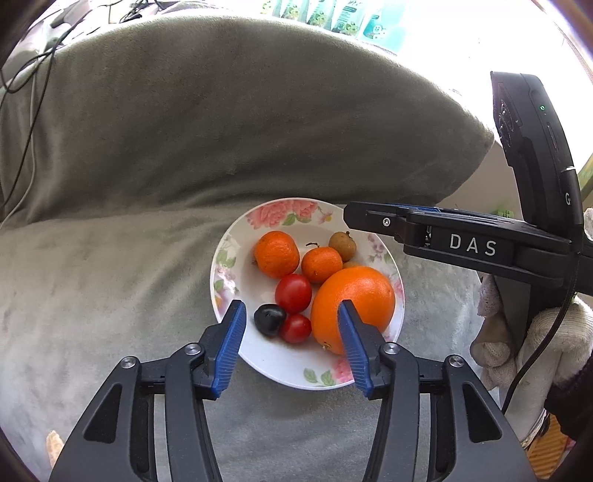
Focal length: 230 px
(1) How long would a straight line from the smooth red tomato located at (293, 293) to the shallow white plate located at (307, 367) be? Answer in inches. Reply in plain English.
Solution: That's roughly 2.3 in.
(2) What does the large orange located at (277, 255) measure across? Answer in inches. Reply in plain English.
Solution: Around 1.4 in across.
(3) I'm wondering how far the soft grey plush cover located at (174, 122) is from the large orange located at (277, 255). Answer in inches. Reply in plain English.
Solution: Close to 6.1 in.
